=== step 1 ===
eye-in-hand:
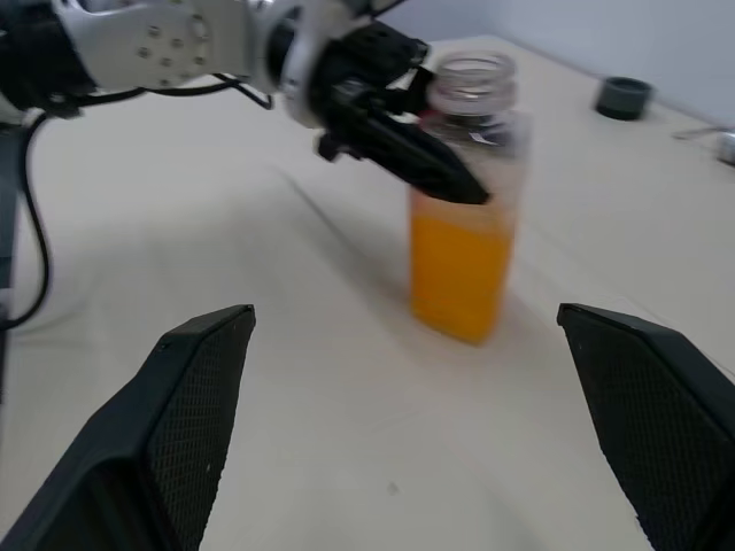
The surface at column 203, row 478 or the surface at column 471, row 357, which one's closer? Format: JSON {"value": "surface at column 203, row 478"}
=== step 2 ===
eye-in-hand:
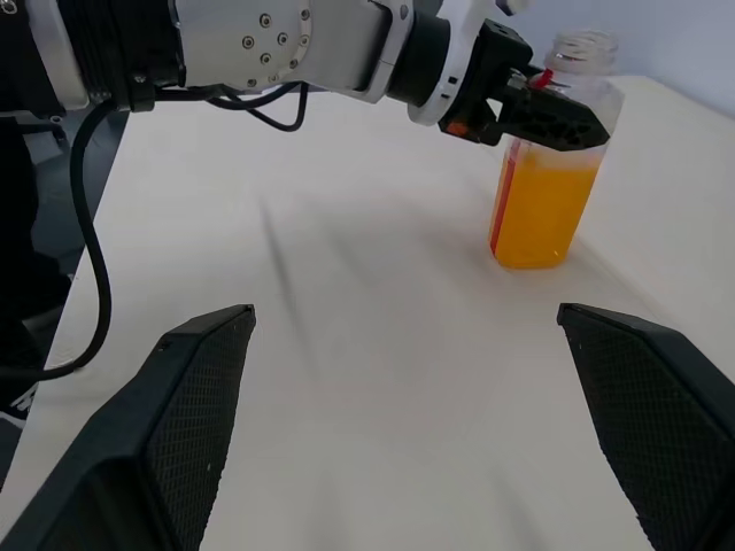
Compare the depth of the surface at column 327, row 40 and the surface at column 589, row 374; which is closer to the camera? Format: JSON {"value": "surface at column 589, row 374"}
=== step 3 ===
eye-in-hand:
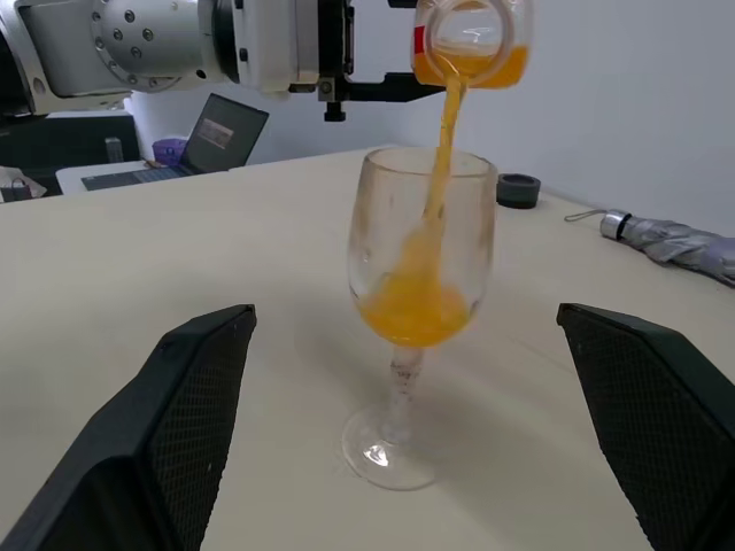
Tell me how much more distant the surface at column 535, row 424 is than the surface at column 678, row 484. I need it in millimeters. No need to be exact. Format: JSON {"value_mm": 234}
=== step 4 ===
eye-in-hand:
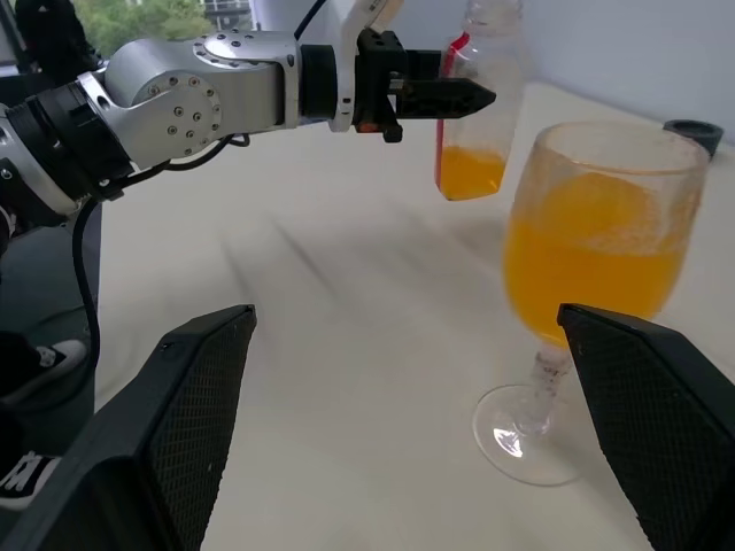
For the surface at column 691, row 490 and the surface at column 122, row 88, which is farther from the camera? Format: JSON {"value": "surface at column 122, row 88"}
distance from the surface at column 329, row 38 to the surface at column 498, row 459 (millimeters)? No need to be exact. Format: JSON {"value_mm": 279}
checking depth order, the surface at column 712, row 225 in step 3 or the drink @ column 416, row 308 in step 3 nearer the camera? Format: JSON {"value": "drink @ column 416, row 308 in step 3"}
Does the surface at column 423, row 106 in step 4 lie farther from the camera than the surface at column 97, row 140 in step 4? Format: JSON {"value": true}
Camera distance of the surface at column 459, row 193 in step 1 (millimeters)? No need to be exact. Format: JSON {"value_mm": 214}
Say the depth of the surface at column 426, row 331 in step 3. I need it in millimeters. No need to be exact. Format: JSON {"value_mm": 222}
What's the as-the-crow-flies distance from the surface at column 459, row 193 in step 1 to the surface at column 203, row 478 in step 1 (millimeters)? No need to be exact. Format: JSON {"value_mm": 174}
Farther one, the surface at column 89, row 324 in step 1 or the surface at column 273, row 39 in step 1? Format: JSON {"value": "surface at column 89, row 324 in step 1"}
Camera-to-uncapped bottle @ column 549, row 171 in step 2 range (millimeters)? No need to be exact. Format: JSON {"value_mm": 298}
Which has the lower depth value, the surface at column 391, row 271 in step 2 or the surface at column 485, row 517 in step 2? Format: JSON {"value": "surface at column 485, row 517 in step 2"}
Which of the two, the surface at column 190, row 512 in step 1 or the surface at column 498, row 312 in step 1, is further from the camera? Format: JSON {"value": "surface at column 498, row 312 in step 1"}
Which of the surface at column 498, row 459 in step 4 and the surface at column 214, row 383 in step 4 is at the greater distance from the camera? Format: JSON {"value": "surface at column 498, row 459 in step 4"}
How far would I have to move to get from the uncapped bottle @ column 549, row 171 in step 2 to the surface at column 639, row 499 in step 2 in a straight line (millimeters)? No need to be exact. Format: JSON {"value_mm": 260}
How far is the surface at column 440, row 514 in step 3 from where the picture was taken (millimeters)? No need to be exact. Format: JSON {"value_mm": 241}
